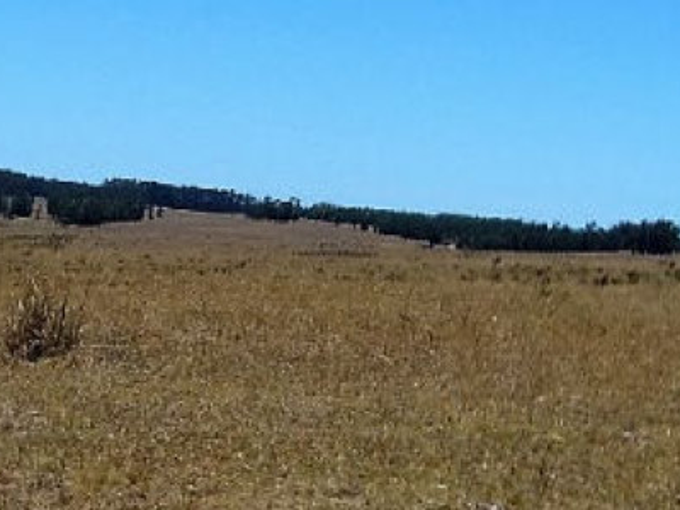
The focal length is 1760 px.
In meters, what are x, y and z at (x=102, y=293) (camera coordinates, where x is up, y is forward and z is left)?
(-0.78, 35.64, 4.84)

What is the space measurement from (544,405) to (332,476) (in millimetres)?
6365

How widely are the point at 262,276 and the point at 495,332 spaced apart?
23.4 m

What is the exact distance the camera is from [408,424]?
56.6 feet

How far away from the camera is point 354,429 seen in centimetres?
1663

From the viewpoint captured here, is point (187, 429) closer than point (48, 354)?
Yes

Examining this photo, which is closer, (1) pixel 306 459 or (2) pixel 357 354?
(1) pixel 306 459

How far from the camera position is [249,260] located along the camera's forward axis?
260 feet

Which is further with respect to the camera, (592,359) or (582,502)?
(592,359)

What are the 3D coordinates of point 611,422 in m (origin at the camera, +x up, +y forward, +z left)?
(-1.74, 18.54, -2.81)

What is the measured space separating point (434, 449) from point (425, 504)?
2.82 metres

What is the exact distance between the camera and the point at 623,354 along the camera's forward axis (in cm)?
2676

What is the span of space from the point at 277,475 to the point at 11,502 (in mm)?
2540

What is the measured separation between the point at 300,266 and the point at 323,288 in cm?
3089

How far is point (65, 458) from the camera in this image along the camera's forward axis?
13713mm

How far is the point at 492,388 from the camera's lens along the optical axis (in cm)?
2129

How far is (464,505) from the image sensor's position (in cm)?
1258

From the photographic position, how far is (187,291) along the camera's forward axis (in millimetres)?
37829

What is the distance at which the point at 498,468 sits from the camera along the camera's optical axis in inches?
570

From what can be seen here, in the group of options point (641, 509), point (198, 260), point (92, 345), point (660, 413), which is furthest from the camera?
point (198, 260)

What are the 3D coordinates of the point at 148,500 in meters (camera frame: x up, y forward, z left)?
(-1.70, 12.09, 1.32)

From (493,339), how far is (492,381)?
6.02 metres

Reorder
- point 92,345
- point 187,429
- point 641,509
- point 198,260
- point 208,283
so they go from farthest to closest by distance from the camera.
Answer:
point 198,260
point 208,283
point 92,345
point 187,429
point 641,509
